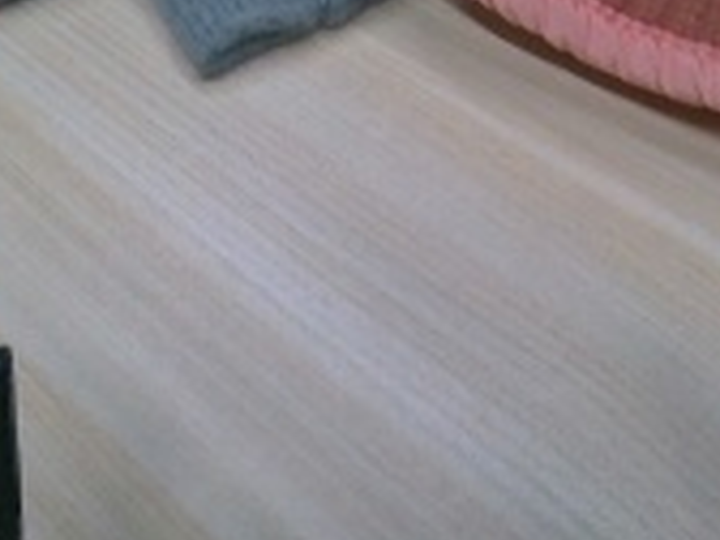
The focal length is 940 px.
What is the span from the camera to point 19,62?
0.168 metres

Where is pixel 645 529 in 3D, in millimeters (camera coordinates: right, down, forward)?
(37, 34, 123)

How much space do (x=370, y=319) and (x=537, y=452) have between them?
0.031 metres

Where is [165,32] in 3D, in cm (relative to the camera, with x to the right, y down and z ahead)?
(-3.6, -4.4, 17.1)

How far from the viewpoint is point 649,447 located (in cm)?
12.9

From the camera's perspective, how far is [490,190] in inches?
6.00

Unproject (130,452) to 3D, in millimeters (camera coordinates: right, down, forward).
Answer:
(-32, 25, 127)

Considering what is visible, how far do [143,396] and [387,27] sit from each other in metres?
0.082

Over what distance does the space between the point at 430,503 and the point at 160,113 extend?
0.082 metres

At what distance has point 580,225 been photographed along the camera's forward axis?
149 millimetres

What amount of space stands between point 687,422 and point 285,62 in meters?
0.090

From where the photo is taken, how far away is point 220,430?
0.129 m

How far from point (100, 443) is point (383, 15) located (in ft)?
0.308

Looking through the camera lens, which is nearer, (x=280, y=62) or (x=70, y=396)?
(x=70, y=396)

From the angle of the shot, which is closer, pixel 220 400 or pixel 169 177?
pixel 220 400

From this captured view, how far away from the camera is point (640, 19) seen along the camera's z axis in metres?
0.157

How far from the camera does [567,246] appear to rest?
0.147 meters

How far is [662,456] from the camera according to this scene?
5.05 inches

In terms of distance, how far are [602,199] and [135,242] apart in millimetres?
74

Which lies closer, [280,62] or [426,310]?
[426,310]

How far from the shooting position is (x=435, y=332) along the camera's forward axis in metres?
0.138
